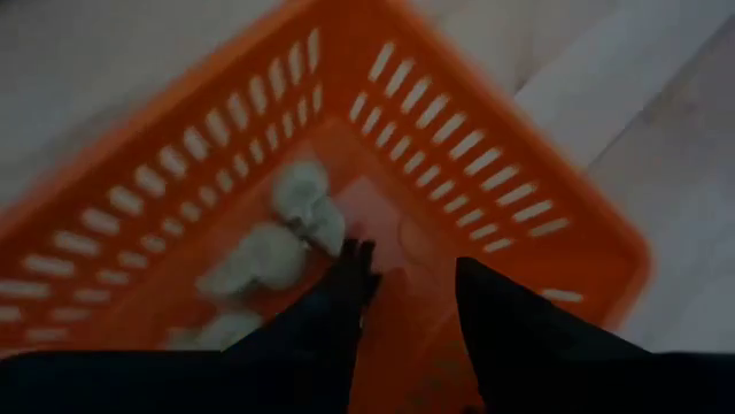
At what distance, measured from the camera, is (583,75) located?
168mm

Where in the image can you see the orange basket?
[459,138]

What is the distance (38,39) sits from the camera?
126mm

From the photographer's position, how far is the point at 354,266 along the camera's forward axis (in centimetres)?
9.9

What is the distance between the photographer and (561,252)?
11.1cm

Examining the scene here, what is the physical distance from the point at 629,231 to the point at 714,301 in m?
0.113

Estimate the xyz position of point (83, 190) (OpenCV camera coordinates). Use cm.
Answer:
(-5.5, -0.4, 7.1)

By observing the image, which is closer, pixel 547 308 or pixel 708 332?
pixel 547 308

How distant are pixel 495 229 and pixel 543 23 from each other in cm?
10.7

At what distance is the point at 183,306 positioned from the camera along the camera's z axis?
0.116m

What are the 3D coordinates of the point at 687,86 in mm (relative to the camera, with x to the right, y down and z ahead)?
(154, -59, 179)

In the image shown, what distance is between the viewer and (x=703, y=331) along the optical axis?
0.158 metres

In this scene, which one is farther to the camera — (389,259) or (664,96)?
(664,96)

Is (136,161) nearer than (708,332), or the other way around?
(136,161)

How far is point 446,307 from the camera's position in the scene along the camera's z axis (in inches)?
5.30

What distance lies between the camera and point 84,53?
5.05 inches

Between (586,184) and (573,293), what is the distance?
3.0cm

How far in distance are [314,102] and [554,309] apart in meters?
0.092
